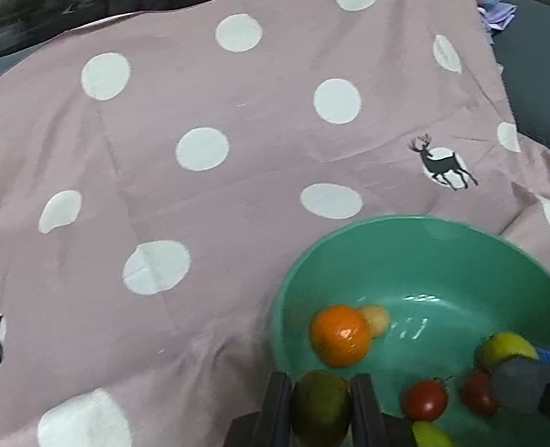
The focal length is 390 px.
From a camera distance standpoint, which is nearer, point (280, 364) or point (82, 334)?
point (280, 364)

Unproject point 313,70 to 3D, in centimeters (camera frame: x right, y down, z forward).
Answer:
(5.1, -22.7, 54.2)

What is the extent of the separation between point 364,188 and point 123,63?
0.37m

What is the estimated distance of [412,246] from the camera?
0.29 metres

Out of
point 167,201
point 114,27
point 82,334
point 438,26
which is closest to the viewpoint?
point 82,334

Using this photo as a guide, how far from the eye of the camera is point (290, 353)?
22.7 cm

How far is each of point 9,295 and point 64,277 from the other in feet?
0.22

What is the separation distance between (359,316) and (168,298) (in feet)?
0.54

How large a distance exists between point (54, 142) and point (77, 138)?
3.2 cm

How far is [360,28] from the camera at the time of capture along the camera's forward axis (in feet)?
1.76

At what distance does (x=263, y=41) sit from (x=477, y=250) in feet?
1.42

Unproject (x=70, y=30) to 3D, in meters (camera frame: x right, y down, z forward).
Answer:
(-0.297, -0.285, 0.454)

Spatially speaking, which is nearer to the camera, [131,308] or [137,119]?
[131,308]

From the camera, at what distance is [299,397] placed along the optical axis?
0.11 m

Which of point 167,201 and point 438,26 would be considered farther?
point 438,26

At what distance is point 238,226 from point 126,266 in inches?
4.74

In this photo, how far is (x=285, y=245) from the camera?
0.38 meters

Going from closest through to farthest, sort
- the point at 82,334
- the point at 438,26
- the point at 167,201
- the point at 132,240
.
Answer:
the point at 82,334
the point at 132,240
the point at 167,201
the point at 438,26

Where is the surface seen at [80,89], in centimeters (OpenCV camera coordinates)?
(-26.3, -18.8, 45.8)

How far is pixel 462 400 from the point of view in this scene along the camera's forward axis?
22.5cm

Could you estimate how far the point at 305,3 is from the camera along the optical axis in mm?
550

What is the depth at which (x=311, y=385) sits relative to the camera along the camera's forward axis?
10.9 centimetres

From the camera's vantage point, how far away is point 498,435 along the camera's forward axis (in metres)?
0.20
